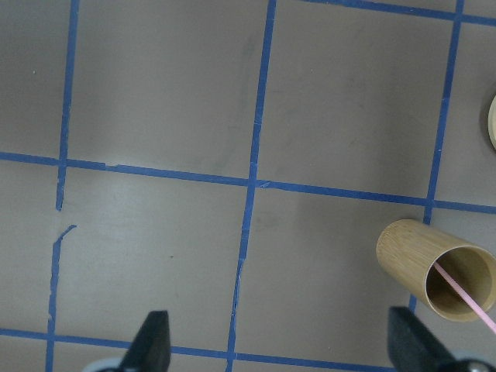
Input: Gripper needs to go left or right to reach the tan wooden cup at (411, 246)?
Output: right
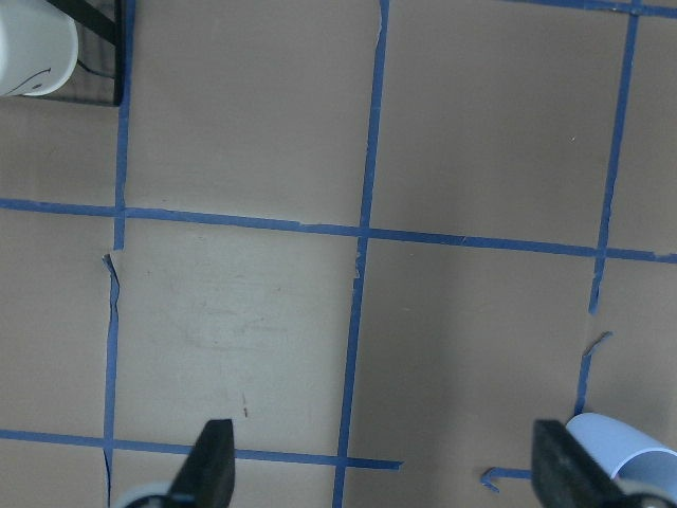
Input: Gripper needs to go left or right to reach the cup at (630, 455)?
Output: right
